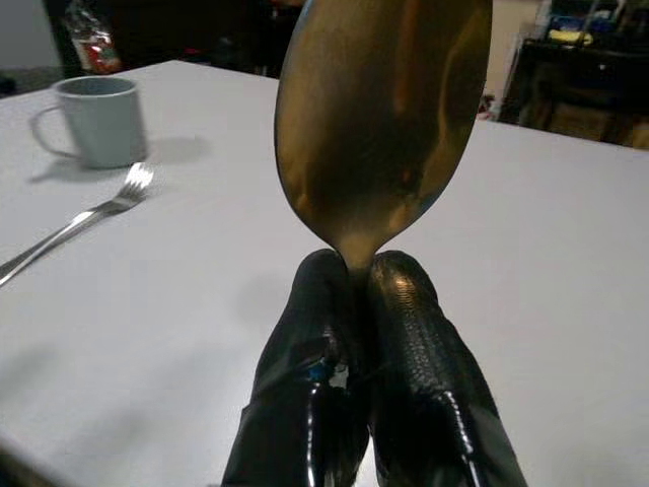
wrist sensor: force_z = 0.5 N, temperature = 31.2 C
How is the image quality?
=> Slightly grainy, with a blurry background
the golden spoon at 380,121 further from lens than pixel 28,413
Return a boolean.
=> false
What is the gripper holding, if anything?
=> A spoon
Find the depth of pixel 389,153. Report lengths in centimetres. Round it.
=> 9 cm
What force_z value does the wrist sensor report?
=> The wrist sensor reports a force_z of 0.5 N.
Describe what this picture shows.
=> A gripper with black fingertips holds a shiny, gold-looking spoon above a white table, with a fork and a light grey mug off to the left.
In the actual world, pixel 389,153 is how far from pixel 380,301 in centimetres? Round it.
=> 3 cm
